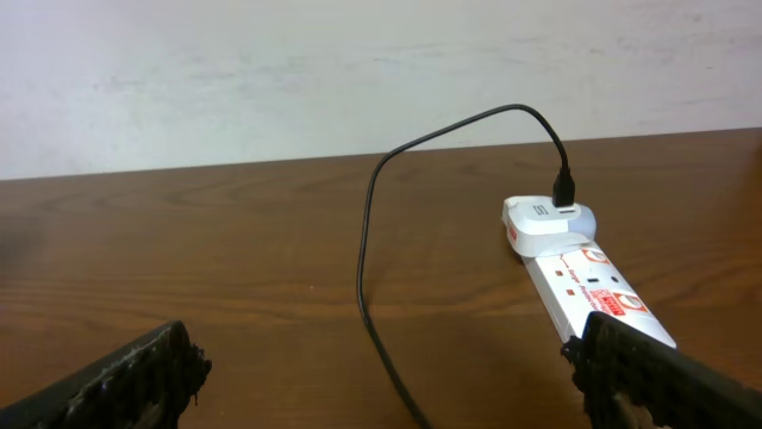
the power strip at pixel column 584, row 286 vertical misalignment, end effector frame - 10.6cm down
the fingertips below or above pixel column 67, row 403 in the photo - above
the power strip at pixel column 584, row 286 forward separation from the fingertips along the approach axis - 17.8cm
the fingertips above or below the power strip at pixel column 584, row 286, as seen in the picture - below
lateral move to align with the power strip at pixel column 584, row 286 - 16.0cm right
